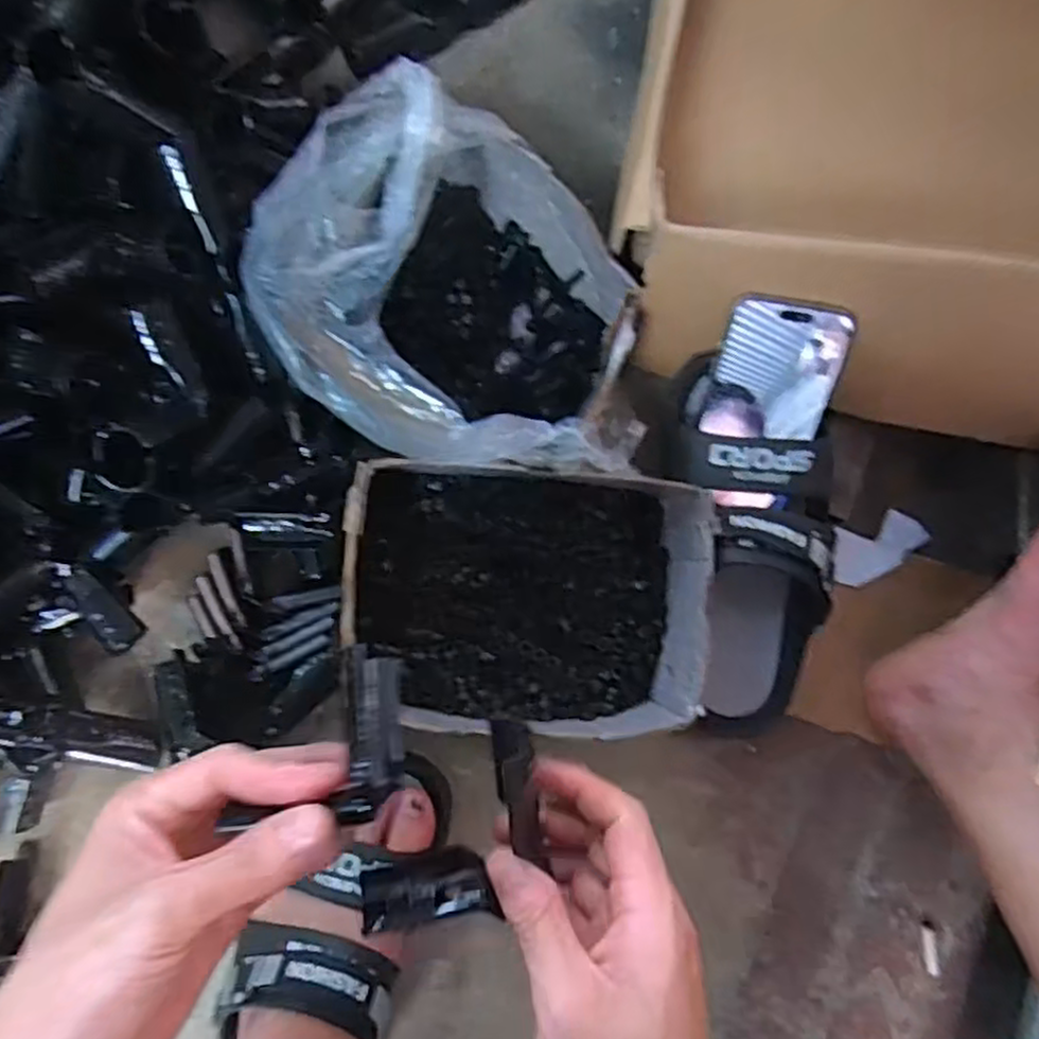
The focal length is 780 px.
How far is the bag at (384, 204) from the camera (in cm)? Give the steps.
Edge pixels: (423, 63), (423, 460)
Physical size ≈ 23.8 cm
Size in the image = 460 - 63 = 397 px
Depth = focal length * physical size / size in the image = 780 * 23.8 / 397 = 46.8 cm
